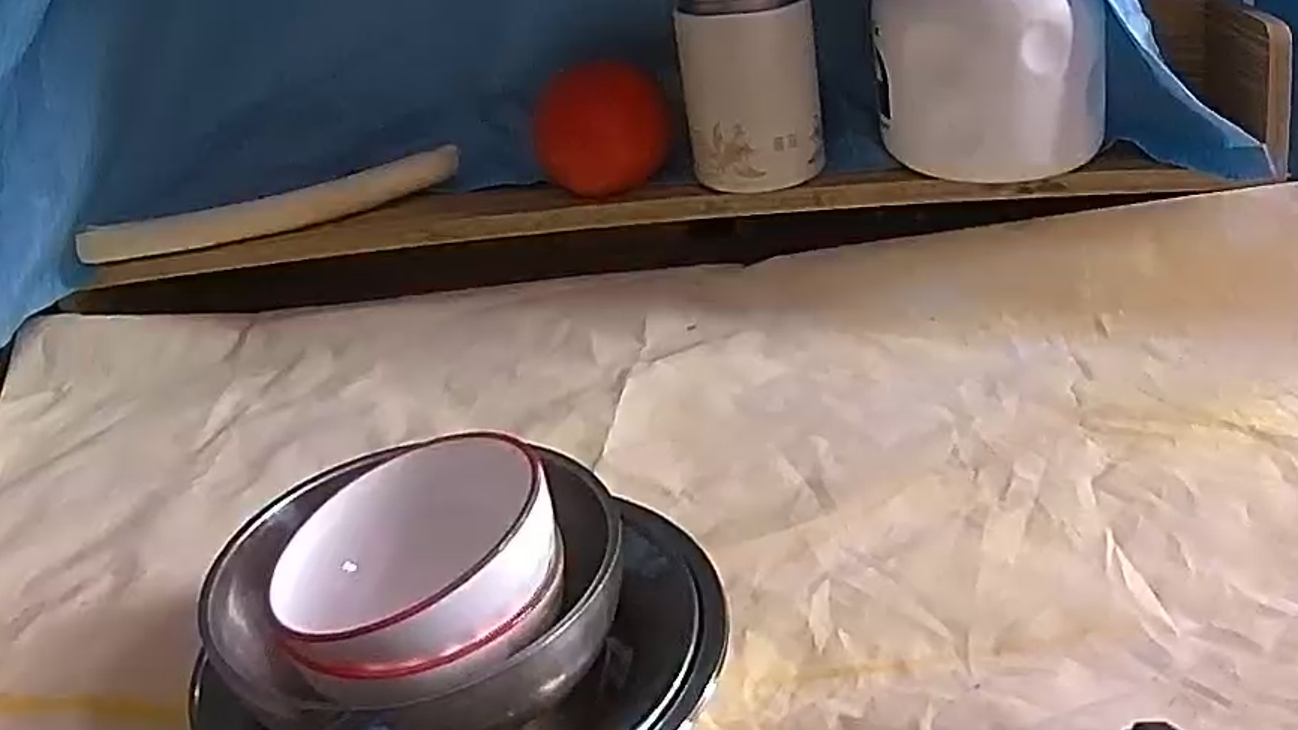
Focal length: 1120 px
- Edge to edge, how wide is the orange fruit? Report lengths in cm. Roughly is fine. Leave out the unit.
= 7
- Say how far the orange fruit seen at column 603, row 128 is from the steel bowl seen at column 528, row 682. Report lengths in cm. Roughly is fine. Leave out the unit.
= 33
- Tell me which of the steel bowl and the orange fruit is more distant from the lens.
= orange fruit
